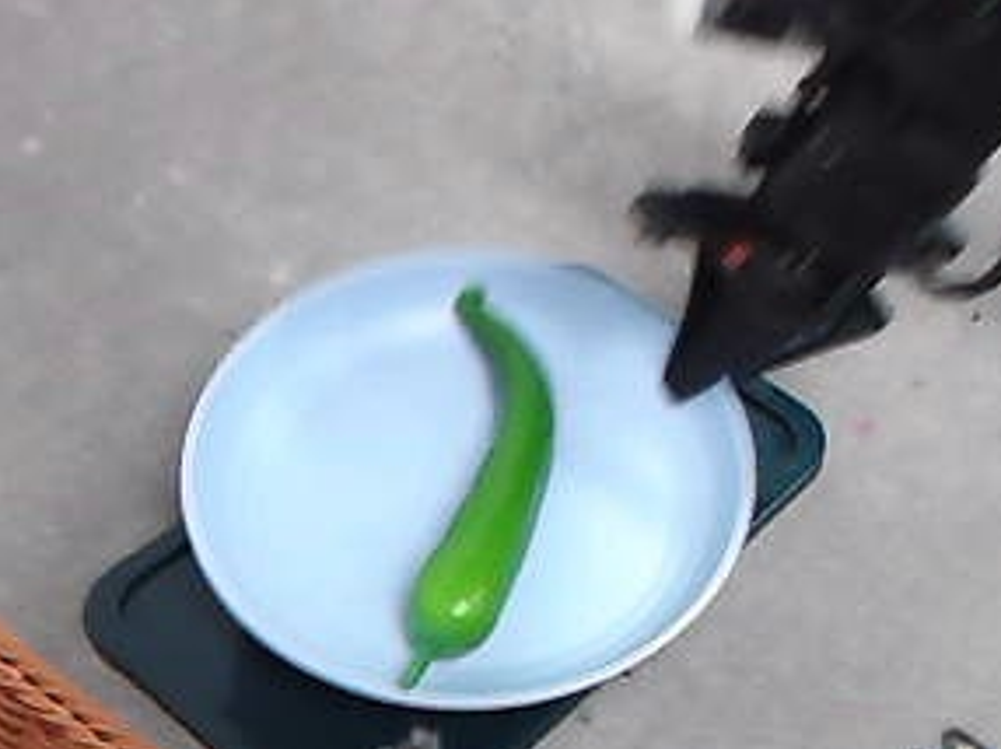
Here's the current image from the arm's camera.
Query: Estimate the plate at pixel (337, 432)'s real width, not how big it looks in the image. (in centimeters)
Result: That'd be about 21.7 centimeters.
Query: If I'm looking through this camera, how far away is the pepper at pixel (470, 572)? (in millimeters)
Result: About 581 millimeters.
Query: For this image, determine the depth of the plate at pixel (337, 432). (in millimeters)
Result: Depth: 644 millimeters.
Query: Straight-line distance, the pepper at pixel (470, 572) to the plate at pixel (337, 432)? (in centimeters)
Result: My estimate is 10.3 centimeters.
